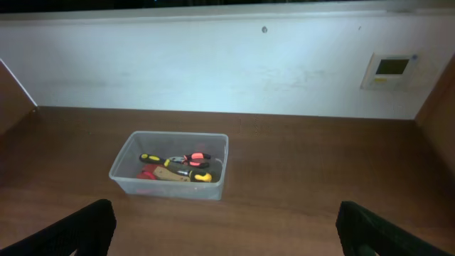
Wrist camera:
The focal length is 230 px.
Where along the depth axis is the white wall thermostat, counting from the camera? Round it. 75 cm
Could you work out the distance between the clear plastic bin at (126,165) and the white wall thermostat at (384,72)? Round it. 87 cm
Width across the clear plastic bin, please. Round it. 20 cm
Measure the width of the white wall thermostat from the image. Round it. 14 cm
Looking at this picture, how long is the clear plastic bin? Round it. 33 cm
